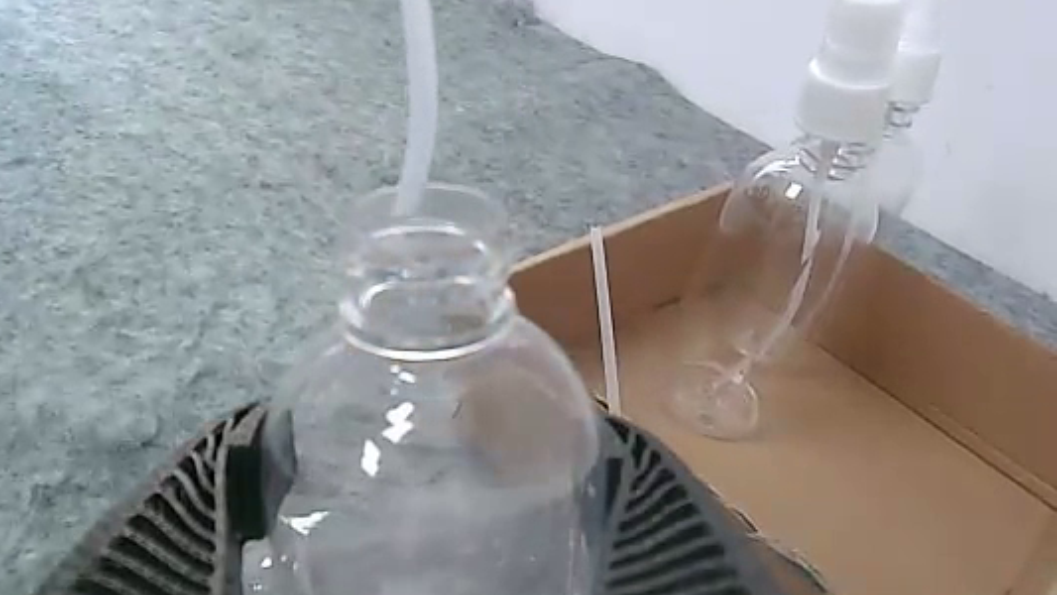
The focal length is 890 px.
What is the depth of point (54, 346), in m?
0.280
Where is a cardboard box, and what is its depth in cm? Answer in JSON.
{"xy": [891, 486], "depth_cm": 29.8}
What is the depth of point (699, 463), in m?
0.292
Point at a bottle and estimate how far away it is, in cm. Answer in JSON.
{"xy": [800, 213], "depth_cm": 26.1}
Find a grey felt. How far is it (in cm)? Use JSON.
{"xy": [94, 116], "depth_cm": 39.0}
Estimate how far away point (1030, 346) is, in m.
0.296
